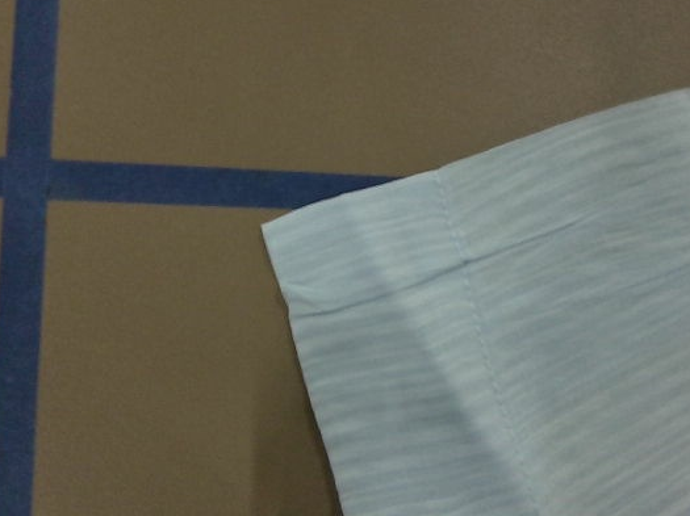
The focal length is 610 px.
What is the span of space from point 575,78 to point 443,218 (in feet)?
0.19

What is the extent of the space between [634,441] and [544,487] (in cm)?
2.8

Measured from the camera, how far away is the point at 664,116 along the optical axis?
17.2cm

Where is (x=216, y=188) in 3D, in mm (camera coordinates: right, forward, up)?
(-32, 154, 17)

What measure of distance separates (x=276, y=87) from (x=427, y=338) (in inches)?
2.96

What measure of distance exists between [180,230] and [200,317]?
0.02 m

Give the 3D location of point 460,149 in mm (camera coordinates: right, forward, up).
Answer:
(31, 164, 29)

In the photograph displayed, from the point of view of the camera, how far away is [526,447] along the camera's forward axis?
0.16 meters

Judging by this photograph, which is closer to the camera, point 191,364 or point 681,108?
point 191,364

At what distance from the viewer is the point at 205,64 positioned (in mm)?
155

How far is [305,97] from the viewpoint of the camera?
158 millimetres

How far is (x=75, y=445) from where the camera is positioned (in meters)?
0.14

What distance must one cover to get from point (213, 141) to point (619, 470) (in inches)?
5.38

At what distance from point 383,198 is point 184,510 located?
0.295ft

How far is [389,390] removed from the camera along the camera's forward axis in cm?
15.5

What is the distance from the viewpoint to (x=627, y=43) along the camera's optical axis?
17.3 centimetres

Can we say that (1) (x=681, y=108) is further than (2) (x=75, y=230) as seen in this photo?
Yes

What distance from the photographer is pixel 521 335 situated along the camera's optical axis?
16.0cm

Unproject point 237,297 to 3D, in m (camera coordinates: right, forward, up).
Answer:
(-0.027, 0.153, -0.010)

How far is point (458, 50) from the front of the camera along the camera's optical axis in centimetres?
16.5
